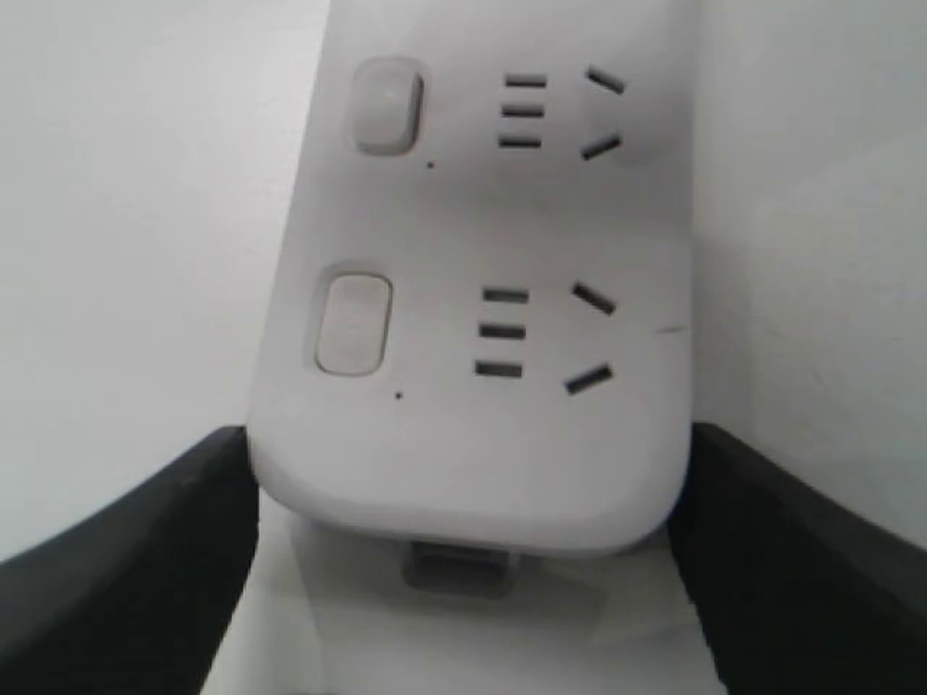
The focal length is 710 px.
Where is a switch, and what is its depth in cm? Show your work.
Location: (352, 336)
Edges: (345, 376), (362, 276)
Span in pixels = sqrt((362 - 345)^2 + (376 - 276)^2) = 101 px
Actual span ≈ 1.7 cm
Depth = focal length * actual span / span in pixels = 710 * 1.7 / 101 = 12.0 cm
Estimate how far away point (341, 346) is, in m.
0.12
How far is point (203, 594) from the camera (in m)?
0.10
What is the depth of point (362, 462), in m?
0.11
